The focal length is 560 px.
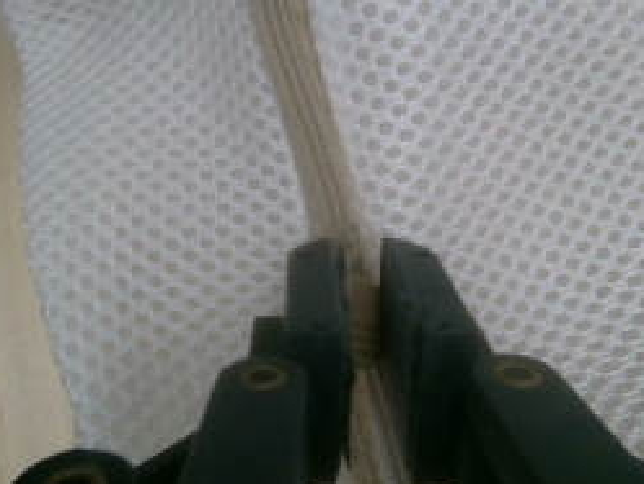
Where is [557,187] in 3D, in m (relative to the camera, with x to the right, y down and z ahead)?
(0.045, -0.010, 0.108)

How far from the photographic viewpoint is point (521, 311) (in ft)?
0.330

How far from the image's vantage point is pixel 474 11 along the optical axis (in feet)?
0.368

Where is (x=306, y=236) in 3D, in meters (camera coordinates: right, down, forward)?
(-0.003, -0.001, 0.103)

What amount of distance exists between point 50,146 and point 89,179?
16 millimetres

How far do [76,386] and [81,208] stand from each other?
0.033 metres

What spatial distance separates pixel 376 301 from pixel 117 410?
4.9cm

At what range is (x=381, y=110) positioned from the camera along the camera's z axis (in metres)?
0.105

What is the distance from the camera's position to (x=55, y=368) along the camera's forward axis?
133 mm

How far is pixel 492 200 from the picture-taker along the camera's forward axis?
0.107 metres

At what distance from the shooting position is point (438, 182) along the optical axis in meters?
0.106

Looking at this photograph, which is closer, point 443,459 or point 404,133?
point 443,459

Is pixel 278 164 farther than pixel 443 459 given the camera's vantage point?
Yes

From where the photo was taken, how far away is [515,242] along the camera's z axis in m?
0.105

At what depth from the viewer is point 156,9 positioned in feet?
0.451

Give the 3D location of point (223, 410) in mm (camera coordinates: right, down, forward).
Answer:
(-11, 18, 61)

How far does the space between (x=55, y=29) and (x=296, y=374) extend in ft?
0.395

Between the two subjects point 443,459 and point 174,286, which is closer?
point 443,459

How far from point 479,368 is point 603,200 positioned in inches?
2.22

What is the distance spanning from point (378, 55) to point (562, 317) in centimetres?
5.8

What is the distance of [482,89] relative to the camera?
0.367 feet
